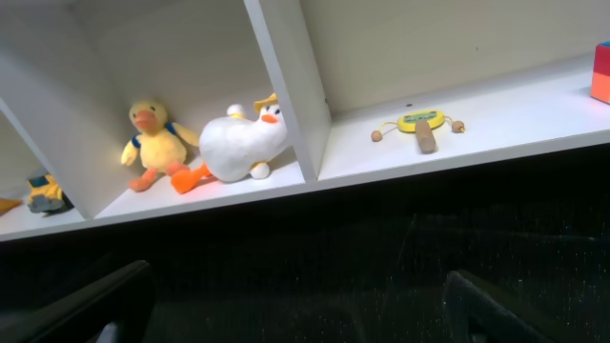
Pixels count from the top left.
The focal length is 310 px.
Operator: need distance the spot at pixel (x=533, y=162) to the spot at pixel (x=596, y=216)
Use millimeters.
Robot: 106
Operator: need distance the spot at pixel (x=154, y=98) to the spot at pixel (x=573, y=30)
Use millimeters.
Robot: 578
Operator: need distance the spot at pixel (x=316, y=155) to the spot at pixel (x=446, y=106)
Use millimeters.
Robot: 176
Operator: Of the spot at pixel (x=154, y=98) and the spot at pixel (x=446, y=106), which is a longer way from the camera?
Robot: spot at pixel (x=154, y=98)
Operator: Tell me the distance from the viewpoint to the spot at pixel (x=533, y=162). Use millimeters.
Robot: 373
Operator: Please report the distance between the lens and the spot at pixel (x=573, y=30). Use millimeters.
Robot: 382
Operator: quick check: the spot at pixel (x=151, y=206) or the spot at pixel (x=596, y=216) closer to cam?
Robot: spot at pixel (x=596, y=216)
